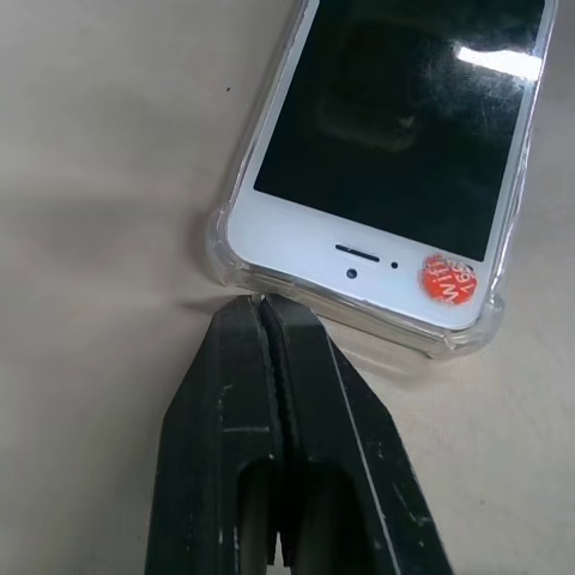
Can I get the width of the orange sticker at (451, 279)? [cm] ~1.1 centimetres.
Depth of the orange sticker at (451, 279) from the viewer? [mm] ~95 millimetres.
